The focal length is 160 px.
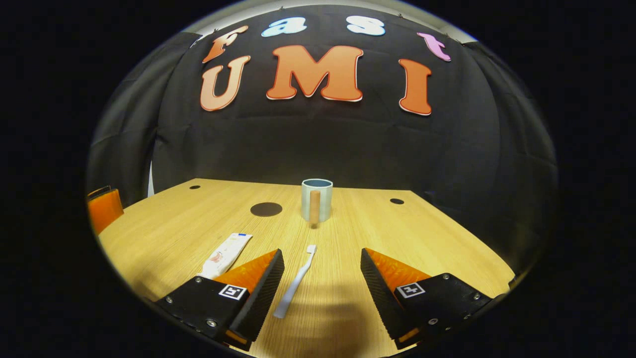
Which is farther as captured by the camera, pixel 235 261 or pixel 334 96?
pixel 334 96

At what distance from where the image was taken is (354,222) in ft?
1.278

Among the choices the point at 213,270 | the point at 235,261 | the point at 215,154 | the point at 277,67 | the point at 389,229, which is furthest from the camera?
the point at 215,154

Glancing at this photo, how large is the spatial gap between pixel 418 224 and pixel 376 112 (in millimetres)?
450

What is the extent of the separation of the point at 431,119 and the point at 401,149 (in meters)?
0.214

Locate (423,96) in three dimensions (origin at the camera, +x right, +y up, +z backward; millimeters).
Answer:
(420, 397, -439)

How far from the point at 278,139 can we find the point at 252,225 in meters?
0.381

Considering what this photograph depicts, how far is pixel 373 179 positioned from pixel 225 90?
30.12 inches

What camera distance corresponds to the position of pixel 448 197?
591 millimetres

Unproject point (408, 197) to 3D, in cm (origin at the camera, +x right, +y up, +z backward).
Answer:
(36.2, -6.4, -57.2)

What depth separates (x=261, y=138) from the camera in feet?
1.861

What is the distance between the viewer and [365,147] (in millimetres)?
569

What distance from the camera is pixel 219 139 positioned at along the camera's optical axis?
1.878 ft

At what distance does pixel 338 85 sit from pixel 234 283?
24.49 inches

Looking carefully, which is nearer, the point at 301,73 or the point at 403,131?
the point at 301,73

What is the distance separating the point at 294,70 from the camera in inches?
17.09

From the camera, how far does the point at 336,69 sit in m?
0.429

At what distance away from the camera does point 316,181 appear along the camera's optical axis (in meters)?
0.408

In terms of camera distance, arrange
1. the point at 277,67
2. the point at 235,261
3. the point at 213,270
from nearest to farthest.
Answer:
the point at 213,270, the point at 235,261, the point at 277,67

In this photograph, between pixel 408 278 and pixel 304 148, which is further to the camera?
pixel 304 148

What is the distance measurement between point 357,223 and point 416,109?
1.762 ft

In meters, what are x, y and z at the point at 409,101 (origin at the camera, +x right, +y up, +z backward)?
(0.350, 0.360, -0.461)

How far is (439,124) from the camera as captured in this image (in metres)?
0.484
